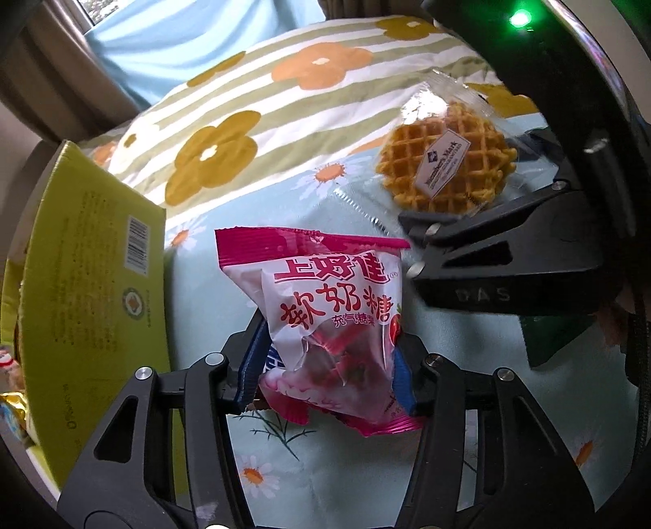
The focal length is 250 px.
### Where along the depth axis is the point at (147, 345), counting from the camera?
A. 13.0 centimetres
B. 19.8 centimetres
A.

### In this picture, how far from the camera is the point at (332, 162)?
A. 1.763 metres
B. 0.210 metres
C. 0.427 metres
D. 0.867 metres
B.

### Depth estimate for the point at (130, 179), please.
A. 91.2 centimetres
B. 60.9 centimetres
B.

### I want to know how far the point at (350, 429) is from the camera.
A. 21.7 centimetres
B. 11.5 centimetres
B.

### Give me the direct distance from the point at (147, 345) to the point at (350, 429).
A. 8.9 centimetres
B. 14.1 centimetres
B.

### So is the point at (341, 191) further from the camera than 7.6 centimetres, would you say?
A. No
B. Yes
B.

